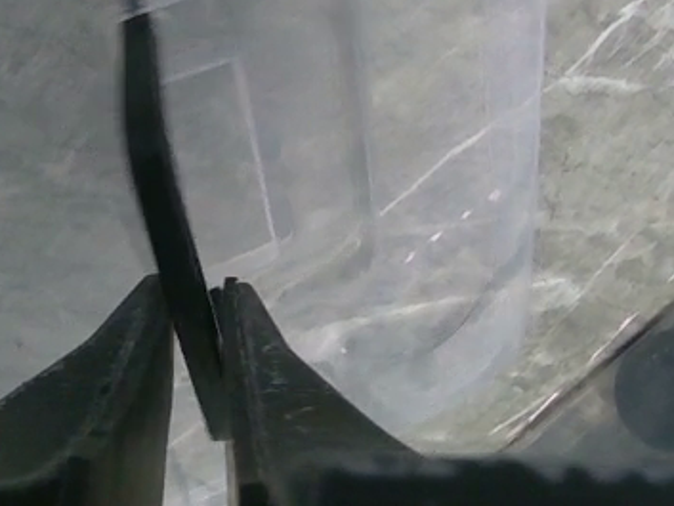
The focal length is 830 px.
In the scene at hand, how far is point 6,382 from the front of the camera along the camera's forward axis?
20.0cm

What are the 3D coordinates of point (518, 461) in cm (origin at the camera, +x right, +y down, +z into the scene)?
(0.7, 0.8, 3.5)

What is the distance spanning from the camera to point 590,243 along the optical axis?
27.1 cm

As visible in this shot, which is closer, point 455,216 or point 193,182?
point 193,182

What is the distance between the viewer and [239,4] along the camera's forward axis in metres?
0.168

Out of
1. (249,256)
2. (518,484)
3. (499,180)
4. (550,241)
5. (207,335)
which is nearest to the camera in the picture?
(518,484)

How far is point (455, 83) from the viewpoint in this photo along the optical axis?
0.678ft

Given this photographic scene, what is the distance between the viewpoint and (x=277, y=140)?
0.193 meters

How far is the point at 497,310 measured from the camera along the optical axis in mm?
271

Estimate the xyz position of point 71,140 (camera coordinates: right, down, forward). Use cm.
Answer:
(-5.6, -2.4, 16.9)

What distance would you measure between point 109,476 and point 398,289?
18.0cm

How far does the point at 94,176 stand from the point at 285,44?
2.00 inches

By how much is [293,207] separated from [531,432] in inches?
6.49

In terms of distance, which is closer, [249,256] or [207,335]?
[207,335]

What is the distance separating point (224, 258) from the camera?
0.207 metres

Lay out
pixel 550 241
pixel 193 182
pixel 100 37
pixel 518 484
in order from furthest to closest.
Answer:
pixel 550 241 → pixel 193 182 → pixel 100 37 → pixel 518 484

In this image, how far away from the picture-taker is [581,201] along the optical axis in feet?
0.842

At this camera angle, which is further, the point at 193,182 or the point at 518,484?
the point at 193,182

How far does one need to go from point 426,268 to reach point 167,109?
0.099 metres

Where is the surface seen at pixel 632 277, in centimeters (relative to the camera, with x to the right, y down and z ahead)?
(9.9, 0.8, 29.4)

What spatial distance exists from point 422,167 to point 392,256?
29 mm

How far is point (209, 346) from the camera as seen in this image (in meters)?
0.129

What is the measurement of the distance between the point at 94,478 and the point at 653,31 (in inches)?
8.15
